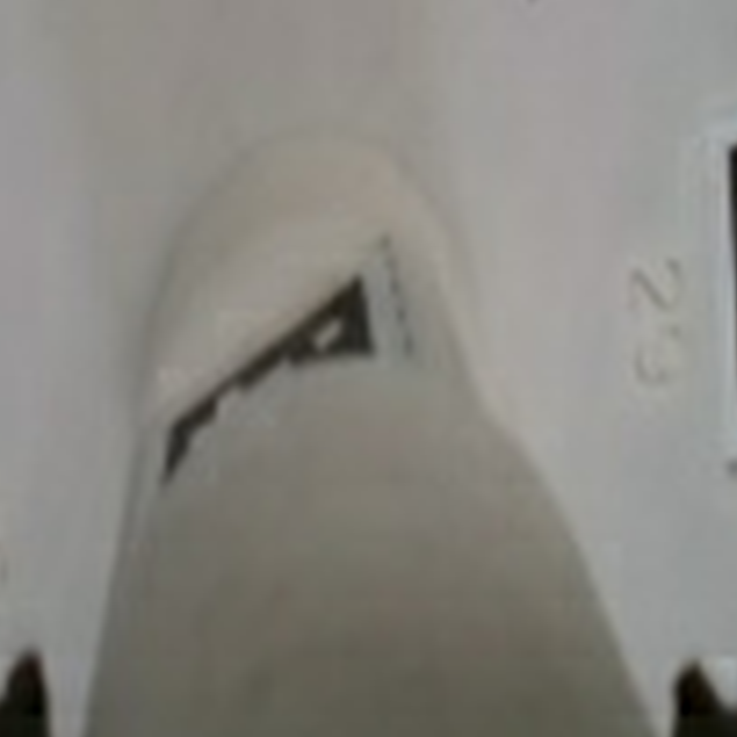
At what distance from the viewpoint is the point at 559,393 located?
14.4 centimetres

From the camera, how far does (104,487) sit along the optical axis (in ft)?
0.466

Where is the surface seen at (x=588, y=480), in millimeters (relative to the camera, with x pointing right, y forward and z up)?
(27, 146, -8)

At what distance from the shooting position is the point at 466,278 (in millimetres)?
140

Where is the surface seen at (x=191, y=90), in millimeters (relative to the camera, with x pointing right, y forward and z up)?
(-21, 134, 19)

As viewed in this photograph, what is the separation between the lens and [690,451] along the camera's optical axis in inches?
5.75

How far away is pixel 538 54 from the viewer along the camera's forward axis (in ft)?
0.447

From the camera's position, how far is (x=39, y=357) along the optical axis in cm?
13.9

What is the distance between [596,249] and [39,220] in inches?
2.66

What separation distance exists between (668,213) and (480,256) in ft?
0.075

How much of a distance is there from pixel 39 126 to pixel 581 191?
2.58 inches

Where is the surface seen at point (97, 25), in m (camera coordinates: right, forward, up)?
(-0.032, 0.132, 0.023)

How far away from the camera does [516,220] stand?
5.49 inches

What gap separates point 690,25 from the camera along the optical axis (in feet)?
0.449

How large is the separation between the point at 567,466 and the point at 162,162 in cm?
5.4

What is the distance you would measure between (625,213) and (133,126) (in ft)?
0.196

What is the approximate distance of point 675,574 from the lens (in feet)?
0.488
